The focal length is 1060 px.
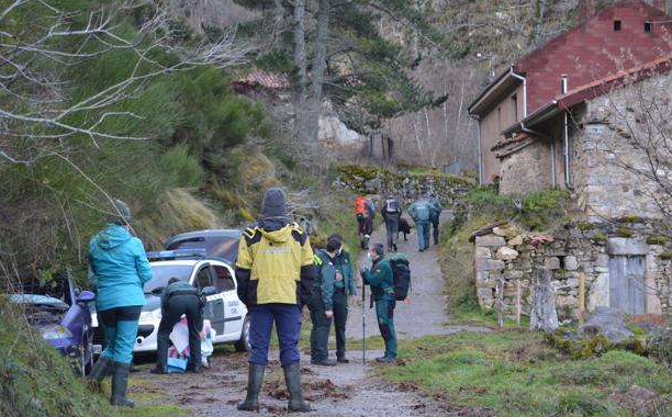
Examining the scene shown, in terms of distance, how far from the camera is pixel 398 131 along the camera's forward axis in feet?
188

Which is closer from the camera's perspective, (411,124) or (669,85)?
(669,85)

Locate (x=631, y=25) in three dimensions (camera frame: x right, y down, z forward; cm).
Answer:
(1003, -619, 3596)

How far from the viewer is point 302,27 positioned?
37.2 m

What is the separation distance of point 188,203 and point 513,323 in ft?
24.7

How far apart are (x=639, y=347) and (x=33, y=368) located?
7.78 meters

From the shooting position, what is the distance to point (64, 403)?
7.60 meters

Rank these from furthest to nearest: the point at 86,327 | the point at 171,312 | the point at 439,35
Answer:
1. the point at 439,35
2. the point at 171,312
3. the point at 86,327

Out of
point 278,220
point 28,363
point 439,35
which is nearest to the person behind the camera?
point 28,363

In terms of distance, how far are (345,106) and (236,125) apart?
11.9 m

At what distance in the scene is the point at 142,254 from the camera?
9.92 metres

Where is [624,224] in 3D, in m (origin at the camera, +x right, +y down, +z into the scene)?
(6.86, 0.38, 25.26)

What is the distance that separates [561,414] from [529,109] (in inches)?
1060

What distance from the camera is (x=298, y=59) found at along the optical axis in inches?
1458

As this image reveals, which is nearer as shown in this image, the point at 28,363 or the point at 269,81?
the point at 28,363

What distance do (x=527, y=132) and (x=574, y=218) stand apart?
17.9ft

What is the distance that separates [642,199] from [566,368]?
14.6 m

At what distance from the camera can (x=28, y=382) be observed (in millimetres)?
7426

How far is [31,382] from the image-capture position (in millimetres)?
7473

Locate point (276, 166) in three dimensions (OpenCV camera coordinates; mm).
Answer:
(-1782, -1259, 31576)

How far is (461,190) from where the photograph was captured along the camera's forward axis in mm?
48666

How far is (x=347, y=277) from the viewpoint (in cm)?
1522

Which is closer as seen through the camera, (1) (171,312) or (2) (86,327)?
(2) (86,327)
